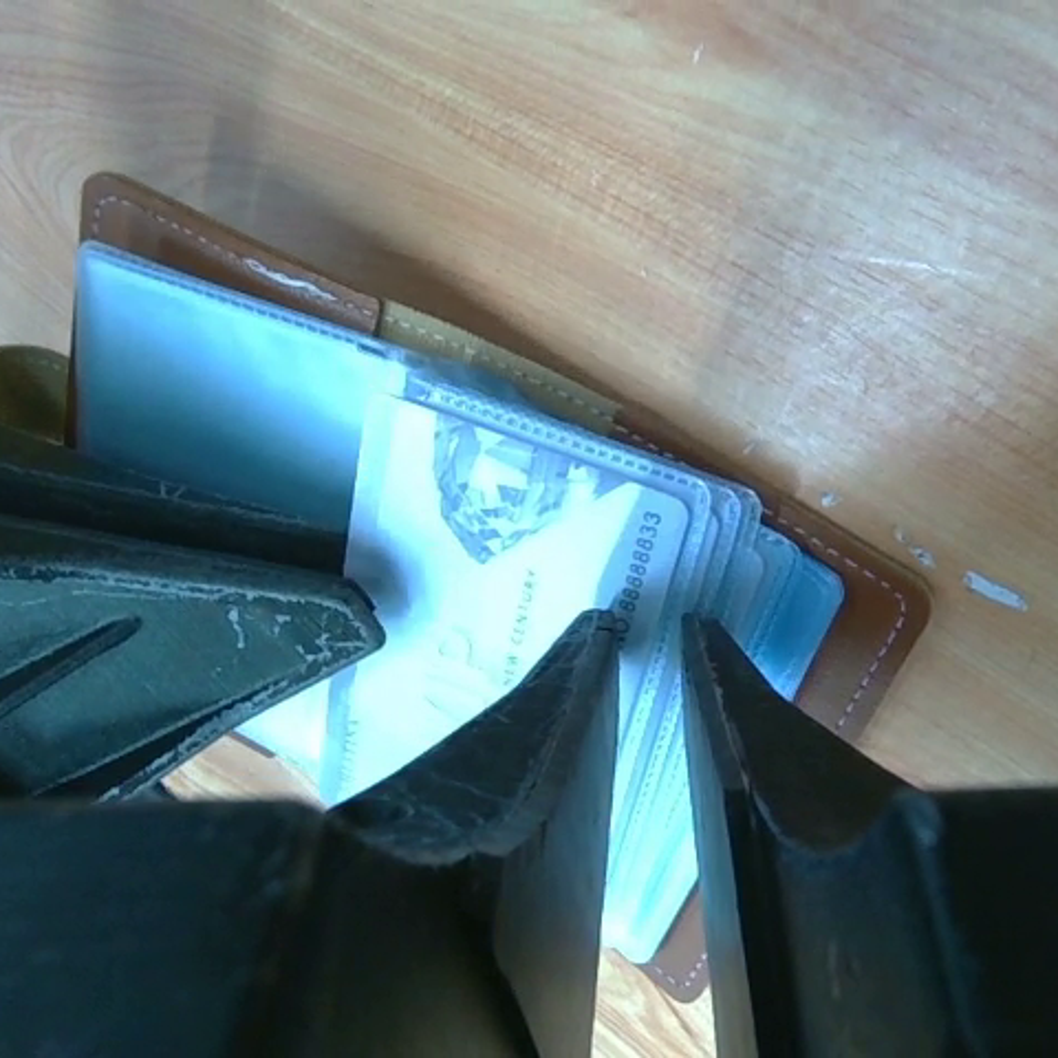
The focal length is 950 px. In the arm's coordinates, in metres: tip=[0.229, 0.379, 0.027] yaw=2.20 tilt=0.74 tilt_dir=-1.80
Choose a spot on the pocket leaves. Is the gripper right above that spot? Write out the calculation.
Pocket leaves: pixel (653, 664)
Where the gripper would land: (637, 629)
Error right in the image: about 0.002 m
Error up in the image: about -0.005 m
Image right, in the arm's axes = (cos(yaw), sin(yaw)) = (cos(2.20), sin(2.20)) = (-0.589, 0.808)
Image up, in the arm's axes = (-sin(yaw), cos(yaw)) = (-0.808, -0.589)
Move = error right * image right + error up * image up = 0.002 * (-0.589, 0.808) + (-0.005) * (-0.808, -0.589) = (0.003, 0.005) m
New position = tip + move = (0.229, 0.379) + (0.003, 0.005) = (0.232, 0.384) m
Distance to move = sqrt(0.003^2 + 0.005^2) = 0.006 m
Lined up (within 0.02 m)? 0.006 < 0.02, so yes
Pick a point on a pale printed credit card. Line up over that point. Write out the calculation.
Pale printed credit card: pixel (490, 554)
Where the gripper would land: (637, 629)
Error right in the image: about -0.023 m
Error up in the image: about 0.011 m
Image right, in the arm's axes = (cos(yaw), sin(yaw)) = (cos(2.20), sin(2.20)) = (-0.589, 0.808)
Image up, in the arm's axes = (-sin(yaw), cos(yaw)) = (-0.808, -0.589)
Move = error right * image right + error up * image up = -0.023 * (-0.589, 0.808) + 0.011 * (-0.808, -0.589) = (0.005, -0.025) m
New position = tip + move = (0.229, 0.379) + (0.005, -0.025) = (0.234, 0.354) m
Distance to move = sqrt(0.005^2 + (-0.025)^2) = 0.025 m
Lined up already (within 0.02 m)? 0.025 >= 0.02, so no
